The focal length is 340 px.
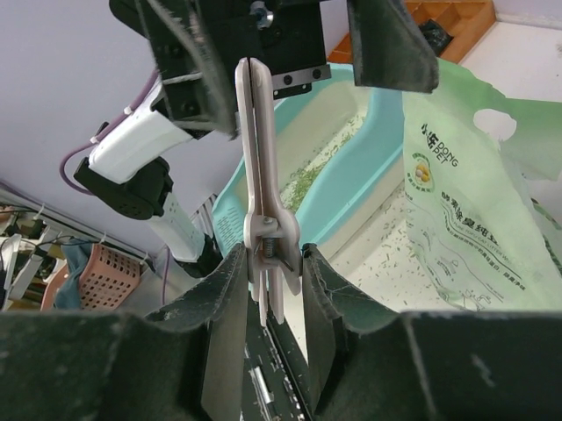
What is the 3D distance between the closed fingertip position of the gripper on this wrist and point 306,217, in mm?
417

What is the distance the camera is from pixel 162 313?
75 millimetres

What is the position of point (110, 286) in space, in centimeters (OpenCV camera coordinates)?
(-51.7, 22.7, 103.1)

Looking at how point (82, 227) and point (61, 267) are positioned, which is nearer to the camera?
point (82, 227)

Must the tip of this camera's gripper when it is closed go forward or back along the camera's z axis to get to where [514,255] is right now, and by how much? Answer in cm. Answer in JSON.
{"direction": "forward", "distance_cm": 13.1}

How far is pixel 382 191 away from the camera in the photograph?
0.599 meters

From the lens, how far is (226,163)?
40.21 inches

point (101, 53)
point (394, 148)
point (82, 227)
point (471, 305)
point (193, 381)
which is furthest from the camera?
point (82, 227)

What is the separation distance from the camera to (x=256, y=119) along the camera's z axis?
5.38 inches

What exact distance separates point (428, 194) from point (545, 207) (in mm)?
206

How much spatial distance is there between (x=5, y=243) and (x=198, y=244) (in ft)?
1.509

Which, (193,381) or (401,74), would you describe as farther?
(401,74)

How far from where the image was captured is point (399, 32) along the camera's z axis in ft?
0.530

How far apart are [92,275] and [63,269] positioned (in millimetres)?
269

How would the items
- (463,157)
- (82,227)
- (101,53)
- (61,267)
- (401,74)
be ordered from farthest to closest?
(61,267) → (82,227) → (101,53) → (463,157) → (401,74)

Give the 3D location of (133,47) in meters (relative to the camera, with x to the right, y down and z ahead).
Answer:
(-0.334, -0.373, 0.772)

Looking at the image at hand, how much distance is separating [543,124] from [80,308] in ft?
3.754

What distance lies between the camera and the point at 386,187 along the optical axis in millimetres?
595

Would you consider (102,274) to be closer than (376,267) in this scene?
No

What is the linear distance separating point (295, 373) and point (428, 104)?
47.6 cm

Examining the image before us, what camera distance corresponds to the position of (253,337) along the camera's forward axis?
2.248 feet

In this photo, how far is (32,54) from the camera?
0.714 metres

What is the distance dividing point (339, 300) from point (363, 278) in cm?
53.2

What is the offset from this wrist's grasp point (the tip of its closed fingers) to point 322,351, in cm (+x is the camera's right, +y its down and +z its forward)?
(1.1, 1.5, -7.1)

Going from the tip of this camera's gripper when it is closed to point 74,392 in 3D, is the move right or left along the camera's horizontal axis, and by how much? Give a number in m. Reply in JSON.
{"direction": "left", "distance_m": 0.016}

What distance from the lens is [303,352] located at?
0.601m

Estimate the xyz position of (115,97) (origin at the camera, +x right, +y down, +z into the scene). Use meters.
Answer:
(-0.397, -0.273, 0.816)
